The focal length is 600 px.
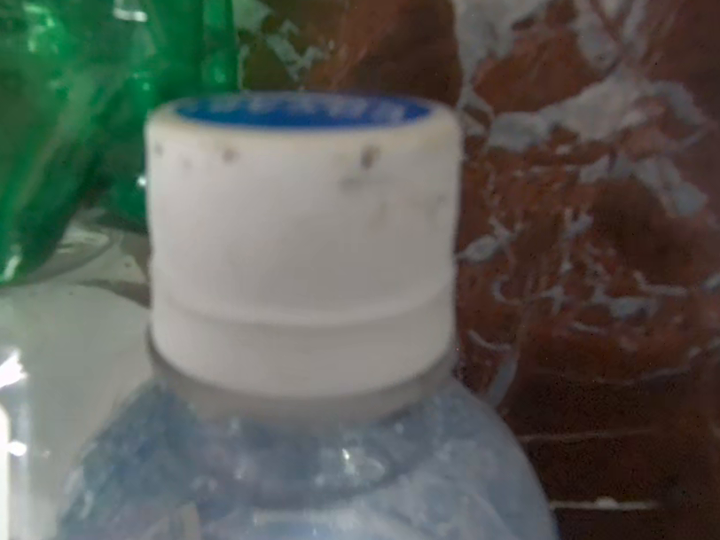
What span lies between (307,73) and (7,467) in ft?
0.24

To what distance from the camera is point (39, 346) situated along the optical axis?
0.08m

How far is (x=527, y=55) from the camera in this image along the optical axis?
0.282 ft

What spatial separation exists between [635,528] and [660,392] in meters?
0.02

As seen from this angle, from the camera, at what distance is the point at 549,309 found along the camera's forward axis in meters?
0.10

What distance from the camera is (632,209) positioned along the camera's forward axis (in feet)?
0.29

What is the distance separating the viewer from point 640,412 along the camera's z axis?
98mm

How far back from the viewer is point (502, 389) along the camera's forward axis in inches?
4.07

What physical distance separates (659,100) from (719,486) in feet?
0.18

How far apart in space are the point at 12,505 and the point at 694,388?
10.5cm

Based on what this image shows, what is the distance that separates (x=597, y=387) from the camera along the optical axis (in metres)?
0.10

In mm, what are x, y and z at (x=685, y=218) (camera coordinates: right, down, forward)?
(43, -7, 87)

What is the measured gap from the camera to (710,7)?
0.08m

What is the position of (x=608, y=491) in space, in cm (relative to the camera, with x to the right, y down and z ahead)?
(3.9, 3.4, 10.3)

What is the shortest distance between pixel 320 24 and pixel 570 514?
86mm

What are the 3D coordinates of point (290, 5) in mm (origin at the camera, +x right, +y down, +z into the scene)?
(-12, -39, 93)

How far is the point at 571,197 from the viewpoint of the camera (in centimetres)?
9.0
